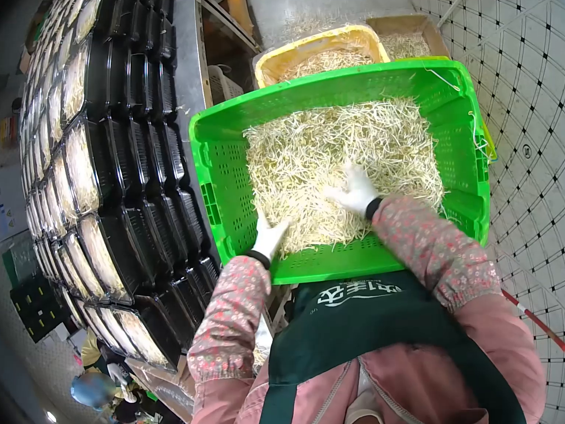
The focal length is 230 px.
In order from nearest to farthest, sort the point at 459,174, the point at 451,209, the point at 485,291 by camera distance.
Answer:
1. the point at 485,291
2. the point at 459,174
3. the point at 451,209

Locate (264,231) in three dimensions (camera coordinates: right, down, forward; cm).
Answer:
(-4.1, 4.5, 52.8)

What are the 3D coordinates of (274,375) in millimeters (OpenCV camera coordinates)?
(-13, 188, 215)

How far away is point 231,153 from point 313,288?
373mm

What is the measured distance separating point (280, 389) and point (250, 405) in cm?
4.2

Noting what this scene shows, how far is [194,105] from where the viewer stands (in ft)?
1.70

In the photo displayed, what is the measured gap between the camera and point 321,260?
1.661 ft

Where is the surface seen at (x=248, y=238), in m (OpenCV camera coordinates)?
(-0.085, 0.068, 0.573)

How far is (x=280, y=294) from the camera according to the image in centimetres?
90.0

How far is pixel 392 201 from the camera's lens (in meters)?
0.40

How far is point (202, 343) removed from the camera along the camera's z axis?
308 millimetres

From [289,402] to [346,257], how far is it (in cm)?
35.7

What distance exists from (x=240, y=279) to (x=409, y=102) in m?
0.63

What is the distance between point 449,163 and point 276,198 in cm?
44.2

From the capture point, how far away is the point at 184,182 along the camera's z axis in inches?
22.47

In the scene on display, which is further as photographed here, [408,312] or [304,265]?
[304,265]

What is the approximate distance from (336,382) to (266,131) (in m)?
0.59

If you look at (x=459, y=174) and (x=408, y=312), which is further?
(x=459, y=174)

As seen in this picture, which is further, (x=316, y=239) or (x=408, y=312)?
(x=316, y=239)

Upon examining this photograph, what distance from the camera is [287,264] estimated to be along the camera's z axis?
0.53 m

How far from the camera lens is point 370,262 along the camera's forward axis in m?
0.44

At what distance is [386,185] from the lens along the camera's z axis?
22.68 inches

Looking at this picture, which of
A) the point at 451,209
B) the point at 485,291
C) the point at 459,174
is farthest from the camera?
the point at 451,209
